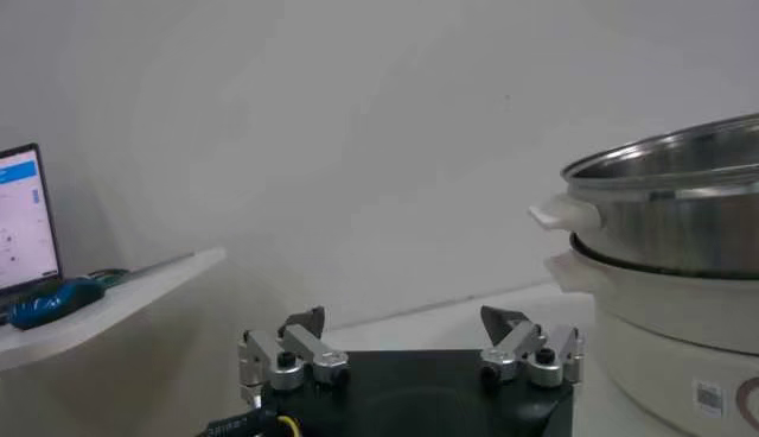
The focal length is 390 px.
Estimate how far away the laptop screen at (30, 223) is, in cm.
68.1
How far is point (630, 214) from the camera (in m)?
0.292
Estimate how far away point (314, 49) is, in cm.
65.6
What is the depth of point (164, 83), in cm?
69.2
